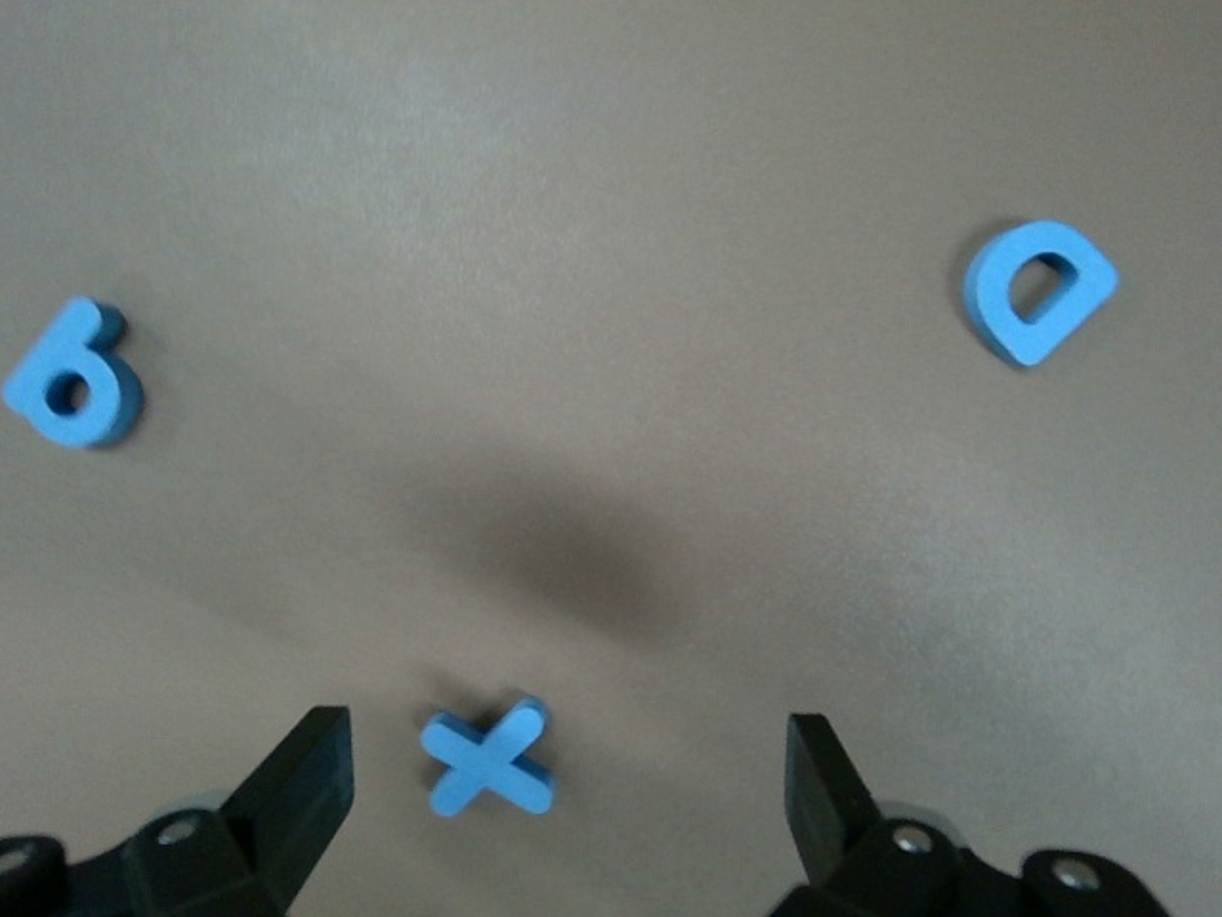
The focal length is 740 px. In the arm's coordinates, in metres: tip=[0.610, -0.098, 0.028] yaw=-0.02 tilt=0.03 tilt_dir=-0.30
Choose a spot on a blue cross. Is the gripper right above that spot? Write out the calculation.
Blue cross: at (485, 763)
Going straight down, the gripper lands at: (574, 690)
Offset right in the image ≈ -0.023 m
Offset up in the image ≈ -0.016 m
Image right, in the arm's axes = (cos(yaw), sin(yaw)) = (cos(-0.02), sin(-0.02)) = (1.000, -0.020)
Image up, in the arm's axes = (-sin(yaw), cos(yaw)) = (0.020, 1.000)
Move = offset right · image right + offset up · image up = -0.023 · (1.000, -0.020) + (-0.016) · (0.020, 1.000) = (-0.023, -0.016) m
New position = tip + move = (0.610, -0.098) + (-0.023, -0.016) = (0.587, -0.114) m
Distance to move = √((-0.023)² + (-0.016)²) = 0.028 m
Lined up (within 0.02 m)? 0.028 ≥ 0.02, so no
